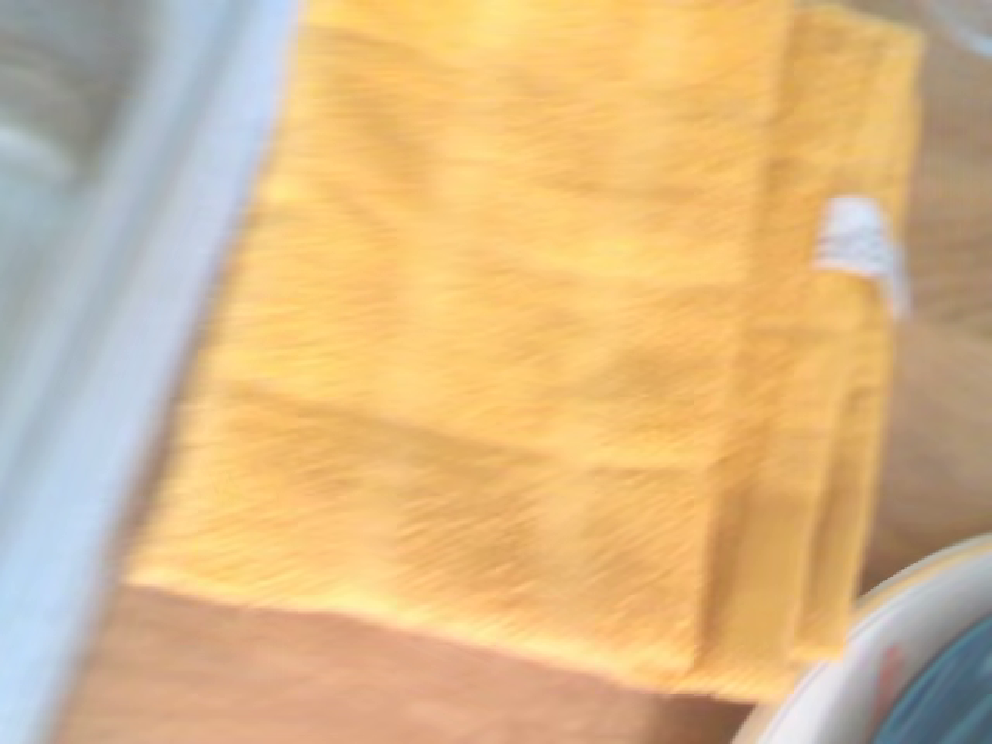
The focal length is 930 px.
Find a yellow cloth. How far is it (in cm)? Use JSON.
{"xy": [527, 341], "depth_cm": 25.6}
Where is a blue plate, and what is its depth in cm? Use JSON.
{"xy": [950, 702], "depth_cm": 24.4}
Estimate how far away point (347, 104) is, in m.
0.26
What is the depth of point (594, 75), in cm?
28.0
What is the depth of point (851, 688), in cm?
24.2
